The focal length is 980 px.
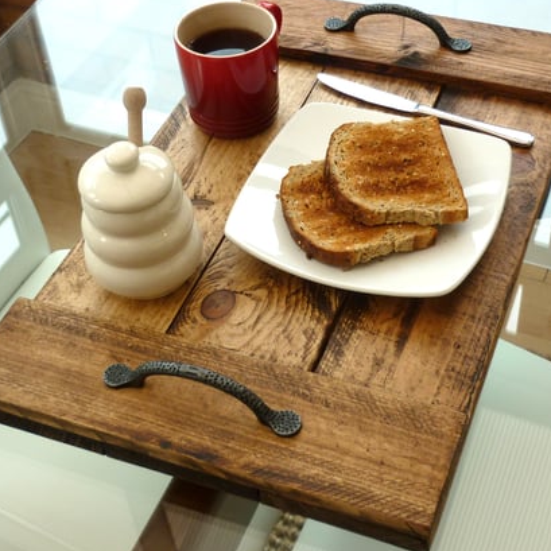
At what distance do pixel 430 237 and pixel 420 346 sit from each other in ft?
0.37

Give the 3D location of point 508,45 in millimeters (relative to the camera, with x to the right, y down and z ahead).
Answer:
(276, -273, 1145)

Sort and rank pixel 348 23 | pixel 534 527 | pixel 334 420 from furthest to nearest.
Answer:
pixel 348 23 → pixel 534 527 → pixel 334 420

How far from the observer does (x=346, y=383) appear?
82cm

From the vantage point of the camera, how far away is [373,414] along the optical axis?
0.79 meters

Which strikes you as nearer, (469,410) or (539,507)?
(469,410)

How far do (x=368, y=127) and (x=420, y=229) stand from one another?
0.16 meters

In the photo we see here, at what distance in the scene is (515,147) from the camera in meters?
1.03

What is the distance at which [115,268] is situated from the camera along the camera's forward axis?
2.91 ft

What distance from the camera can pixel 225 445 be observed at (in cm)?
79

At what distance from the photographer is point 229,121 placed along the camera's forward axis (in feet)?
3.45

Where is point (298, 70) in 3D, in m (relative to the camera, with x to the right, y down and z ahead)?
(0.03, -0.24, 1.15)

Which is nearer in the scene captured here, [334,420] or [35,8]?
[334,420]

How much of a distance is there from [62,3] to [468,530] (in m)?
0.90

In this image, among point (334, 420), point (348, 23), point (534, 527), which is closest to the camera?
point (334, 420)

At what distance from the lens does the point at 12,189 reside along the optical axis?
116cm

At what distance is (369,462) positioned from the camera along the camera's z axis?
0.77 meters

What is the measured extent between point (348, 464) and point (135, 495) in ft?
0.74

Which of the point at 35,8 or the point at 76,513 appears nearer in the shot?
the point at 76,513

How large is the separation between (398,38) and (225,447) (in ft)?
1.96

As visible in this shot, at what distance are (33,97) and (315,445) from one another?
26.8 inches

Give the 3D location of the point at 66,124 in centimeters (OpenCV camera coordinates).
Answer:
(-26, -19, 122)

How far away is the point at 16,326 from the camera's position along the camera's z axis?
888mm
